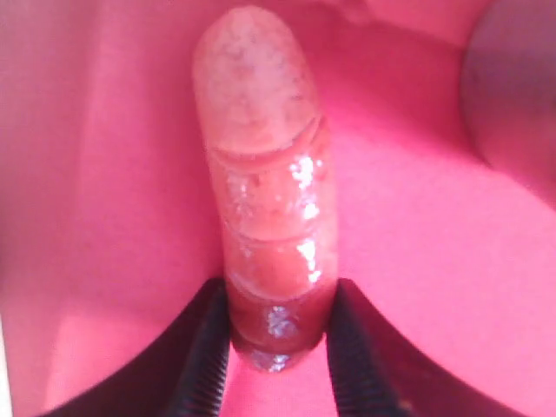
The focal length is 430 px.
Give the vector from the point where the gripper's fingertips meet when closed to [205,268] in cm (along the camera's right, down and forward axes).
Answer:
(-2.2, -1.2, 0.1)

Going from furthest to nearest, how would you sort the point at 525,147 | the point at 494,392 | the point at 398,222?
the point at 494,392
the point at 398,222
the point at 525,147

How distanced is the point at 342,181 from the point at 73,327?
89 mm

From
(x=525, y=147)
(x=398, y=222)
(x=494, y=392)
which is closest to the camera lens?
(x=525, y=147)

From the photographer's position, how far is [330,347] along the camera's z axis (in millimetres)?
82

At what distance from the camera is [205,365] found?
0.247ft

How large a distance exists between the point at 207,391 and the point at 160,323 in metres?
0.066

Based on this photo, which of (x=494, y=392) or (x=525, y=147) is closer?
(x=525, y=147)

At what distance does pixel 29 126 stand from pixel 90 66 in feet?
0.071

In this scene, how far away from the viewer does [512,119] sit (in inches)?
3.29

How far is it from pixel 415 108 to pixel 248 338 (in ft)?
0.222

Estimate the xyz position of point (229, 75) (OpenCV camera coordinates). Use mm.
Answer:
(-9, -23, 83)

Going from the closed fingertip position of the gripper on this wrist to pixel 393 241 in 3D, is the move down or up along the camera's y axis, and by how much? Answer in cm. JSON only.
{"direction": "up", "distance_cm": 1.9}

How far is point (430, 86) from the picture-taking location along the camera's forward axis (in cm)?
10.5

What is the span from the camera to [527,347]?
5.42 inches

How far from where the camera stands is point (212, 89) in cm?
8.5

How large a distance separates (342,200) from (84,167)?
0.067m

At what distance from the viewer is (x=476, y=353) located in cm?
13.7

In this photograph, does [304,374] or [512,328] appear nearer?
[304,374]

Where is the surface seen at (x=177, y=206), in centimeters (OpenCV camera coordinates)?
(-2.6, 0.4, 11.4)

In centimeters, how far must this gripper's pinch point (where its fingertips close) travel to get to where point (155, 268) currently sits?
3.8

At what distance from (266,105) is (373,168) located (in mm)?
41

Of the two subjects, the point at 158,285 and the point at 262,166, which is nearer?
the point at 262,166

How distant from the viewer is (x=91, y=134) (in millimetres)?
107

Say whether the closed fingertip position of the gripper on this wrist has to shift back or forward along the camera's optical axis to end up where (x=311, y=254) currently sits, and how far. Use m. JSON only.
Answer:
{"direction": "back", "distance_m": 0.024}

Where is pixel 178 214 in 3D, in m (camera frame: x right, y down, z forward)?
(-0.026, 0.006, 0.115)

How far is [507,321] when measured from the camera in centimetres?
13.3
